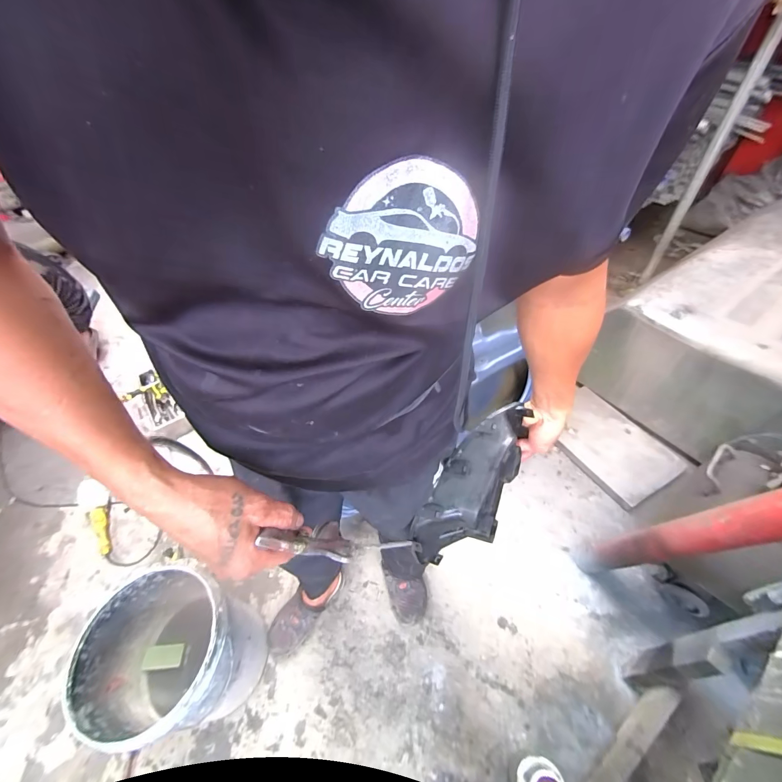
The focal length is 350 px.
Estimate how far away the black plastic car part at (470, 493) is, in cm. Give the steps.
Opposite edges: (519, 402), (433, 564)
True size ≈ 30.1 cm
Size in the image = sqrt((519 - 433)^2 + (564 - 402)^2) = 183 px
Distance = focal length * true size / size in the image = 350 * 30.1 / 183 = 57.6 cm
